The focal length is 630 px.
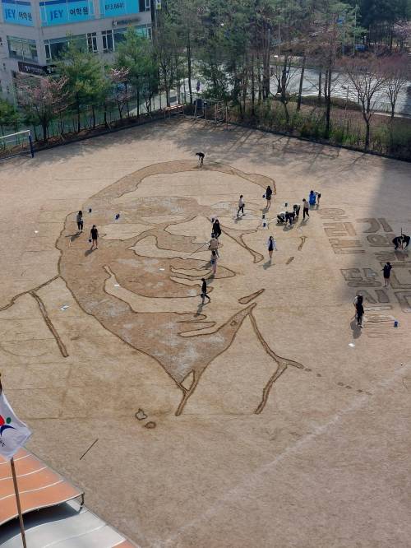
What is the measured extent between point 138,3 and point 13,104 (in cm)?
2239

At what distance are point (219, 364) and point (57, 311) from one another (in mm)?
9427

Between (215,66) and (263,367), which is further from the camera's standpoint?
(215,66)

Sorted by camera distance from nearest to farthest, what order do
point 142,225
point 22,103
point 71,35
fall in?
point 142,225, point 22,103, point 71,35

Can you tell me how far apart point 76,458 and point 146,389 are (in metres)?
4.57

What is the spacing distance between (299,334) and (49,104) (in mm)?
36491

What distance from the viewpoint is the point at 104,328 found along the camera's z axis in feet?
101

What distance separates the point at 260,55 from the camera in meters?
61.2

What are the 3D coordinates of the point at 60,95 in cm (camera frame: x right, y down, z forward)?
(-1318, -1617, 5722)

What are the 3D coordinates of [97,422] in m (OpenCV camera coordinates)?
(-4.27, 5.87, 24.91)

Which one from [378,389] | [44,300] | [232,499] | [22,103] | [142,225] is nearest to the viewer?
[232,499]

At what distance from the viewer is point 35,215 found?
42812 mm

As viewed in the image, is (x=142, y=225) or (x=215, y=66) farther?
(x=215, y=66)

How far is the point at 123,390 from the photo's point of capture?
26.6m

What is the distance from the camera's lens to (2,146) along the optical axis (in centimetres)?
5600

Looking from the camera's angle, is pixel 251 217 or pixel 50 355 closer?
pixel 50 355

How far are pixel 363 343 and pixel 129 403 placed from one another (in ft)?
36.8

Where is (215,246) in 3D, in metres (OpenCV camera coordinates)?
(0.59, -1.59, 36.31)

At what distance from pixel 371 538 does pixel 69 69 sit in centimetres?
4957

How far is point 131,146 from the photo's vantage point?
56.6m

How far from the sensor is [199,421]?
24922 millimetres

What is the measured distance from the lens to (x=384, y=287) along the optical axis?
111 feet

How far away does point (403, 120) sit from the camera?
202 feet
